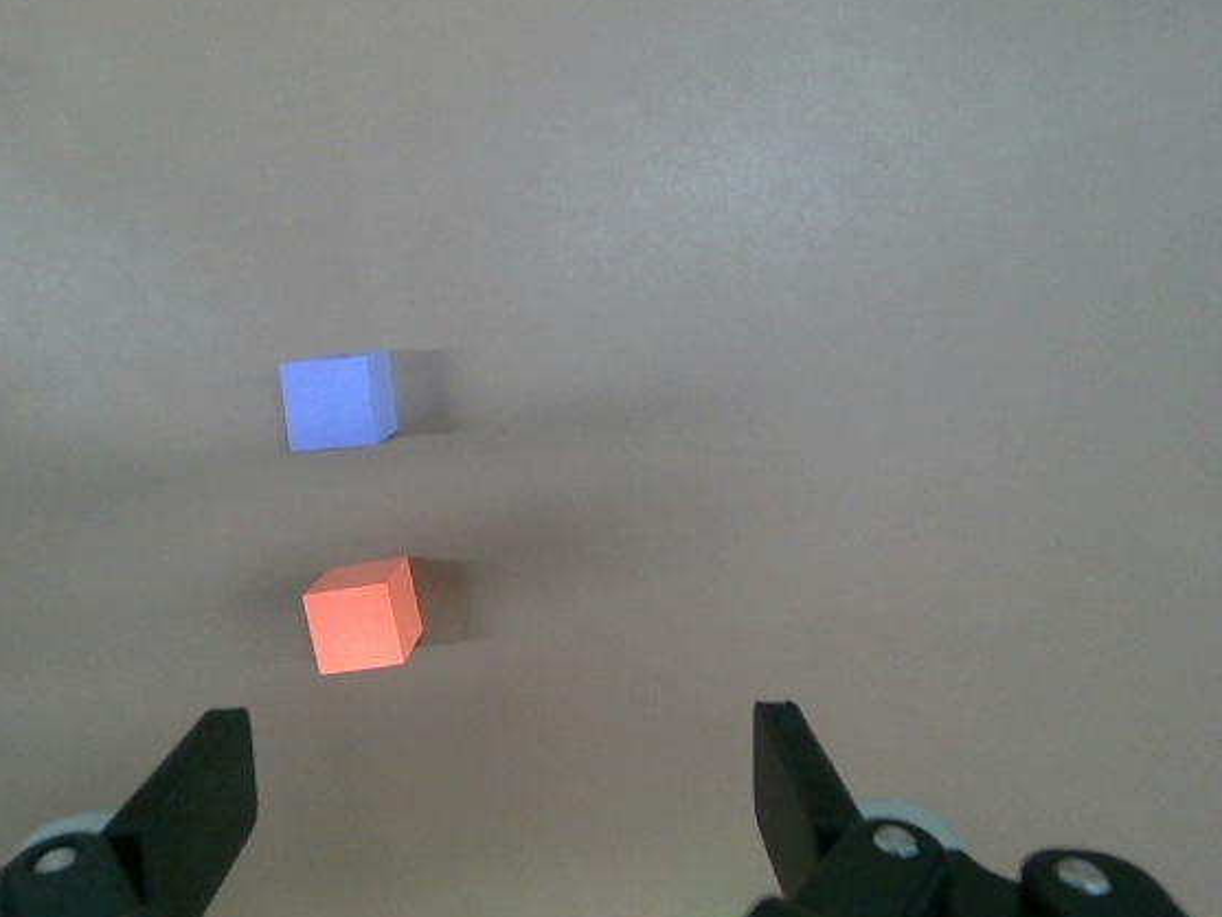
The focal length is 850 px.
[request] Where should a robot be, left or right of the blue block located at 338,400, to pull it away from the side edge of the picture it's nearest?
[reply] right
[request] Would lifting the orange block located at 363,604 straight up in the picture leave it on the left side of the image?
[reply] yes
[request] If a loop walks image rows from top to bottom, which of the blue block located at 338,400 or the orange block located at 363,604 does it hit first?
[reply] the blue block
